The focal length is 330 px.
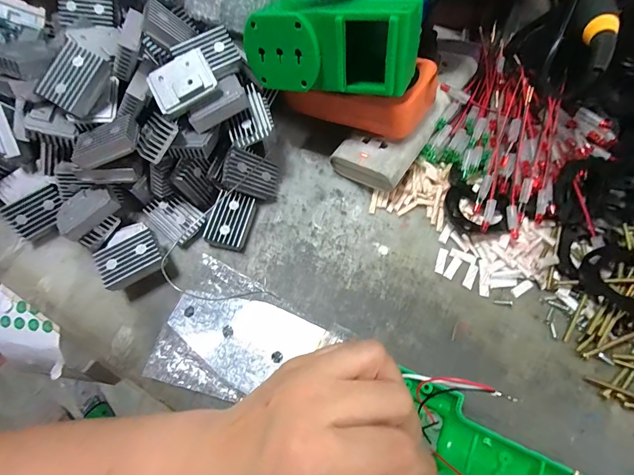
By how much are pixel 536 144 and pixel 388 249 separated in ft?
0.463

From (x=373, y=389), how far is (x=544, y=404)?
0.528ft

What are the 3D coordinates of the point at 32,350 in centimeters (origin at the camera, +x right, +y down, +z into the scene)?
(-23.5, 9.4, 27.3)

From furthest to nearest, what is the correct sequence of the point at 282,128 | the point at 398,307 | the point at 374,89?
the point at 282,128 > the point at 398,307 > the point at 374,89

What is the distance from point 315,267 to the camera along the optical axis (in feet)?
0.892

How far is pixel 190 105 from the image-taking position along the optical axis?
23.8 centimetres

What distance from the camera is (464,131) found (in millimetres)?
286

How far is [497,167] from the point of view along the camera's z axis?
0.887 ft

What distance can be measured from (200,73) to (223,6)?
0.204 feet

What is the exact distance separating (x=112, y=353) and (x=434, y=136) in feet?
1.022

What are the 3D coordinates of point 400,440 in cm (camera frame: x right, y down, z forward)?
(3.4, 8.4, 13.6)

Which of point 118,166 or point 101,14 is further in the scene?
point 101,14

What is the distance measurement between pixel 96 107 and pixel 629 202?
44.1 centimetres

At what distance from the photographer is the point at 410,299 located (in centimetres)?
26.1

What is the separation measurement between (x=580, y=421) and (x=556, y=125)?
21.7 centimetres

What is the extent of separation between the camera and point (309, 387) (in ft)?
0.506

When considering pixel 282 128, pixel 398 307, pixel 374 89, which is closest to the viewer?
pixel 374 89

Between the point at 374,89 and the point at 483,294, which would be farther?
the point at 483,294

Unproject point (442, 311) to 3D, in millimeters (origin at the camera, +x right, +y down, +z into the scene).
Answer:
(98, 58, 257)

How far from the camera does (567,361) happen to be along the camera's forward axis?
242 millimetres

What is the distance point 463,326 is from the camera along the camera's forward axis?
0.252 metres

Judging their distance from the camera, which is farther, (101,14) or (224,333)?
(101,14)

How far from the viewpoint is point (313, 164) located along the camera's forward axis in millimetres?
308
